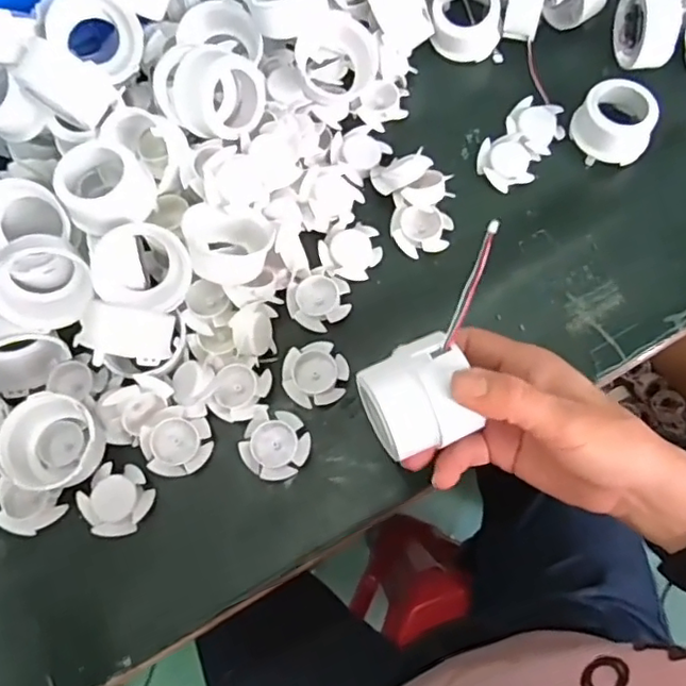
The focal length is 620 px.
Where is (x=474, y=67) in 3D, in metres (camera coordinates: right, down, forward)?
(0.100, -0.208, 0.467)

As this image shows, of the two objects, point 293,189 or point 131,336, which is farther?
point 293,189

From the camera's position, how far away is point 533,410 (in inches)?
11.00

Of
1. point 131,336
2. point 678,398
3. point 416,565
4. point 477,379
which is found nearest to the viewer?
point 477,379

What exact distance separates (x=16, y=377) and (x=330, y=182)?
0.235m

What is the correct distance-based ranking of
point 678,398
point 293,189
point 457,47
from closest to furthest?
1. point 293,189
2. point 457,47
3. point 678,398

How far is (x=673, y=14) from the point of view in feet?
1.350

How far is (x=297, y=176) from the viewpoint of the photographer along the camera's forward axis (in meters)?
0.405

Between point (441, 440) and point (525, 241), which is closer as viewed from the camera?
point (441, 440)

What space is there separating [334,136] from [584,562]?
40.8cm

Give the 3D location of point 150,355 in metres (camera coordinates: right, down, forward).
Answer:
(-0.110, 0.007, 0.366)

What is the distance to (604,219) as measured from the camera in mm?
421

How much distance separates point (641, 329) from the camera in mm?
395

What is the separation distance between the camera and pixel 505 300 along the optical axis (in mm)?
409

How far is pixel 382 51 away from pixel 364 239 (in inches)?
5.41

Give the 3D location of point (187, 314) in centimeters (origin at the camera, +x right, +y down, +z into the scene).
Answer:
(-9.6, -1.8, 39.6)

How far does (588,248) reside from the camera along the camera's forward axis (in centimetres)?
41.4

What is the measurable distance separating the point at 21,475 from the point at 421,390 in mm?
236

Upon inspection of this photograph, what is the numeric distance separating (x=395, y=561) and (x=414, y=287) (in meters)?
0.609

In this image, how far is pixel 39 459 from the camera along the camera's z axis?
38.8 centimetres

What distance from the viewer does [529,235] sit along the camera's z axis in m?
0.419

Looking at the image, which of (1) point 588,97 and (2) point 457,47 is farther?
(2) point 457,47

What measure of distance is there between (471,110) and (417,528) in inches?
29.70
